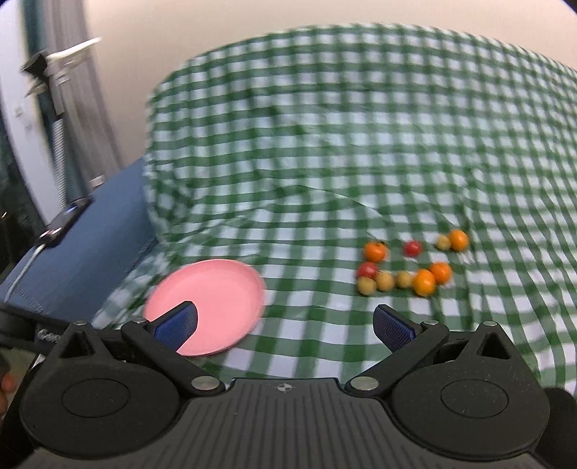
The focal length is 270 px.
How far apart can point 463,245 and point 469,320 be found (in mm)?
163

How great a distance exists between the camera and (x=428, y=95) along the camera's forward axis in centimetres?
56.3

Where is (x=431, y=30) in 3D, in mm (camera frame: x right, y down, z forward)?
(404, -585, 493)

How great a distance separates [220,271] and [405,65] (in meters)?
0.68

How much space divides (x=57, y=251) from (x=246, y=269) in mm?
341

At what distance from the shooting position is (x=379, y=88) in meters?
0.59

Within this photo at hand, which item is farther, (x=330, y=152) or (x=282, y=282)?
(x=330, y=152)

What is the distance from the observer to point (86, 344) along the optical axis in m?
0.07

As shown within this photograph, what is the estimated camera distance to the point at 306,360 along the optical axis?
0.32 m

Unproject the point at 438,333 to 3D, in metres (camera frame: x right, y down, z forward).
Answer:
(0.051, 0.031, 0.077)

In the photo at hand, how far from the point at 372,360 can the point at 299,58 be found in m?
0.69

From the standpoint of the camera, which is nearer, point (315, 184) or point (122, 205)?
point (122, 205)

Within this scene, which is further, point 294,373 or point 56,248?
point 56,248

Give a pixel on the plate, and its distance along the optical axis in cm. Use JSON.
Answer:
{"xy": [216, 299], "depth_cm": 41.8}

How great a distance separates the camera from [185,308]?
0.380ft

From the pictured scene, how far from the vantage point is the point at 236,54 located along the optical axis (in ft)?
2.00

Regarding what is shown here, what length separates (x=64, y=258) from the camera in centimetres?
33.0

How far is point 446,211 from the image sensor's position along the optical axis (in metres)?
0.51
